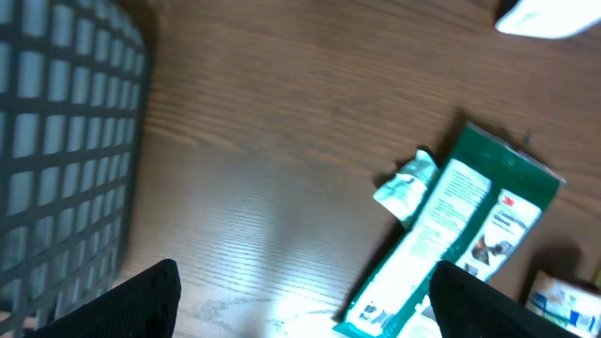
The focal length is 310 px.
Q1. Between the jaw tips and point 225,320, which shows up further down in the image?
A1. Point 225,320.

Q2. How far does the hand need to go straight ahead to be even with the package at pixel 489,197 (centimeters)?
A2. 22.0 centimeters.

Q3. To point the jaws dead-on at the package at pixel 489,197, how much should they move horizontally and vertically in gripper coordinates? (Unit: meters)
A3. Right by 0.211 meters, down by 0.105 meters.

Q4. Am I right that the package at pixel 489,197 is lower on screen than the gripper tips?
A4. No.

